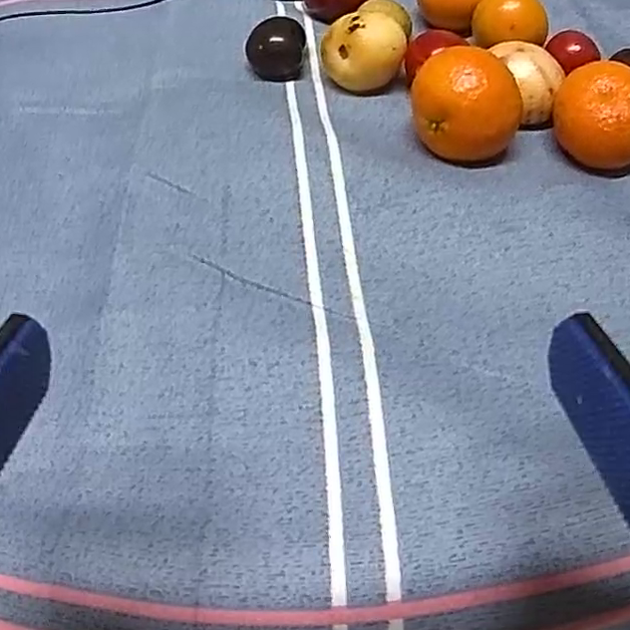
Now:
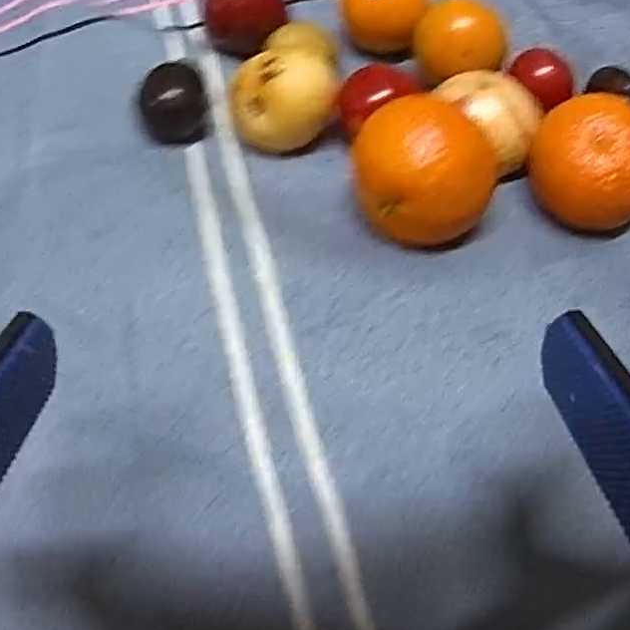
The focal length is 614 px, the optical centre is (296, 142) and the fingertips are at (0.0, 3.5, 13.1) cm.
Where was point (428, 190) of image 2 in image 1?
[464, 111]
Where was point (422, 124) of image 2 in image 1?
[463, 63]
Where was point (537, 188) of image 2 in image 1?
[557, 133]
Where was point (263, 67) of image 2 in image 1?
[350, 22]
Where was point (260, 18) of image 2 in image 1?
out of view
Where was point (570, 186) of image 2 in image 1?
[579, 126]
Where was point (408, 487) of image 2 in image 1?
[426, 329]
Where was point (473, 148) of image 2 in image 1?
[502, 83]
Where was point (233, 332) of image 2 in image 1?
[306, 207]
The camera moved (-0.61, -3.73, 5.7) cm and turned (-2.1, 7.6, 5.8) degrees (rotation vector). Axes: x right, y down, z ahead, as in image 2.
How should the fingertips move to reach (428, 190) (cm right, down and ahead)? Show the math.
Match in image 1: (464, 111)
Lens distortion: small
With the camera's turn undone = (464, 111) rotated by (2.1, -7.6, -5.8) degrees = (375, 77)
Shift in y = 77 - 190 = -113 px
Pixels from centre = 77 - 142 = -65 px
Depth = (focal length · move down - pixels from centre · move ahead) / shift = (614 · (-3.73) - (-65) · 5.7) / (-113) = (-2290.22 - (-370.5)) / (-113) = -1919.72 / (-113) = 17.0 cm
Right of the camera = (x - centre x) · depth / focal length = (428 - 296) · 17.0 / 614 = 3.7 cm
Down from the camera = (y - centre y) · depth / focal length = (190 - 142) · 17.0 / 614 = 1.3 cm
Offset = (right, down, depth) - fingertips = (3.7, 1.3, 17.0) - (0.0, 3.5, 13.1) = (3.7, -2.2, 3.9) cm
Would closing now pinch that exact spot? no
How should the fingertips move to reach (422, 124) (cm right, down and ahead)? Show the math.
Match in image 1: (463, 63)
Lens distortion: small
With the camera's turn undone = (463, 63) rotated by (2.1, -7.6, -5.8) degrees = (369, 30)
Shift in y = 30 - 124 = -94 px
Pixels from centre = 30 - 142 = -112 px
Depth = (focal length · move down - pixels from centre · move ahead) / shift = (614 · (-3.73) - (-112) · 5.7) / (-94) = (-2290.22 - (-638.4)) / (-94) = -1651.82 / (-94) = 17.6 cm
Right of the camera = (x - centre x) · depth / focal length = (422 - 296) · 17.6 / 614 = 3.6 cm
Down from the camera = (y - centre y) · depth / focal length = (124 - 142) · 17.6 / 614 = -0.5 cm
Offset = (right, down, depth) - fingertips = (3.6, -0.5, 17.6) - (0.0, 3.5, 13.1) = (3.6, -4.0, 4.5) cm
Would closing now pinch that exact spot? no
